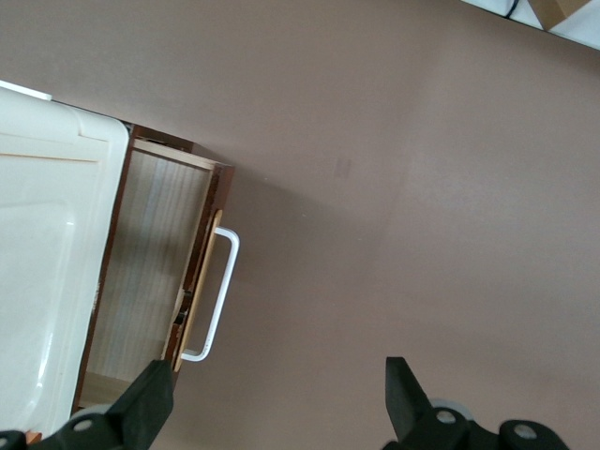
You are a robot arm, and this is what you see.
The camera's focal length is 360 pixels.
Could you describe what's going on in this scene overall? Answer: An open, empty wooden drawer with a white handle sticks out from beneath a glossy white surface on the left. Most of the rest of the view is a plain brownish-beige surface. Two black gripper fingers reach in from the bottom edge, and part of something white and tan shows in the top right corner.
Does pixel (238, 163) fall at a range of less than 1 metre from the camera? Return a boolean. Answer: true
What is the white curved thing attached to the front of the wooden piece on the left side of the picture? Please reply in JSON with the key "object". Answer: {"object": "handle"}
